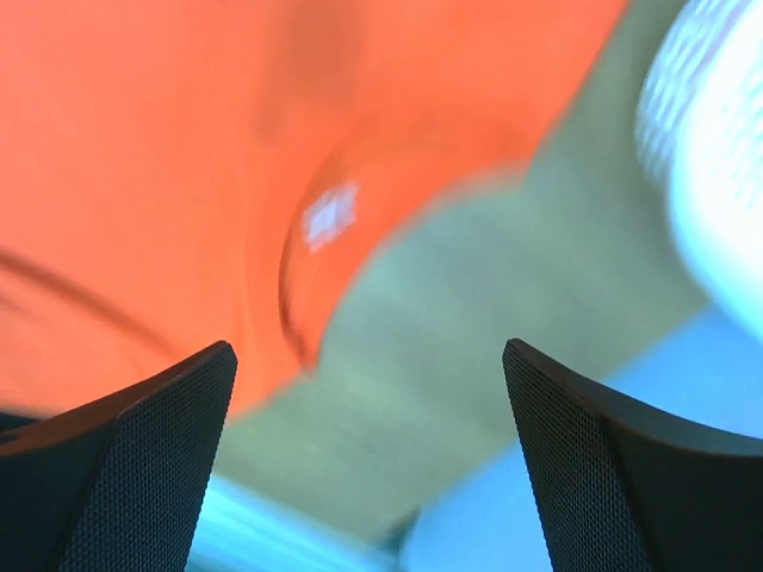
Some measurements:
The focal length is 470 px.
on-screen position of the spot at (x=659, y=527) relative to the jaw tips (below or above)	below
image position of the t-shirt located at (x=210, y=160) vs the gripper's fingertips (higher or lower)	higher
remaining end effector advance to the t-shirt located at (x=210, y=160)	12.3 cm
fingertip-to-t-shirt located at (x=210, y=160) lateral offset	8.2 cm left
